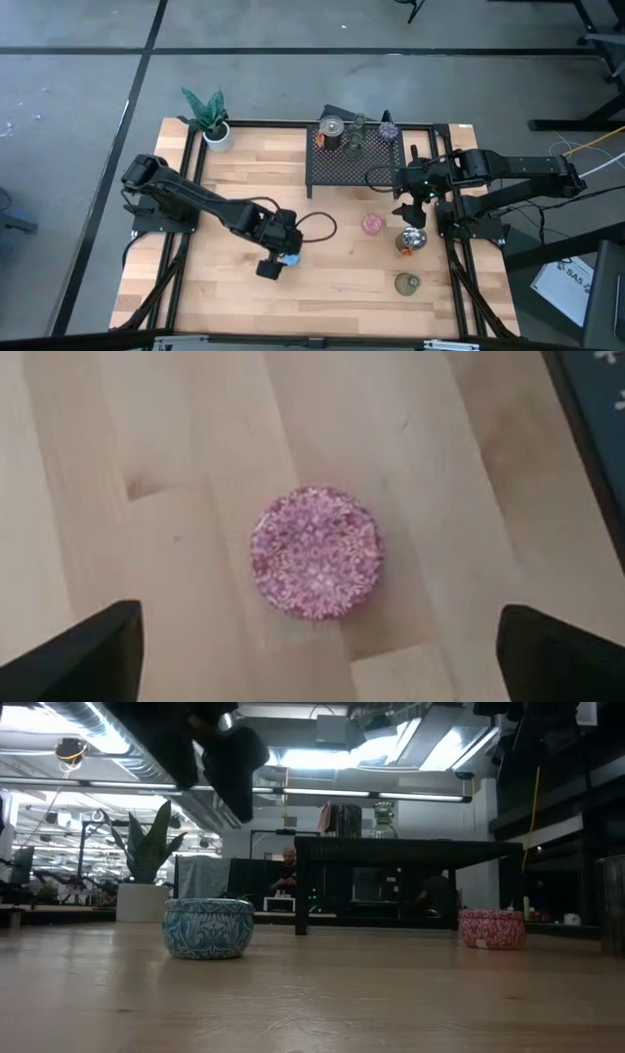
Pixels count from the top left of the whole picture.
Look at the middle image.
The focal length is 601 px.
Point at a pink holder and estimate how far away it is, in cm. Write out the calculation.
Position in the image: (317, 551)
Edge pixels: (250, 554), (383, 554)
Size in the image = 383 - 250 = 133 px
Physical size ≈ 6.1 cm
Depth = focal length * physical size / size in the image = 601 * 6.1 / 133 = 27.6 cm
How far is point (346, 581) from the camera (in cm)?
27.0
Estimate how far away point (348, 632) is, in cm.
30.5
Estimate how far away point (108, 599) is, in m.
0.33
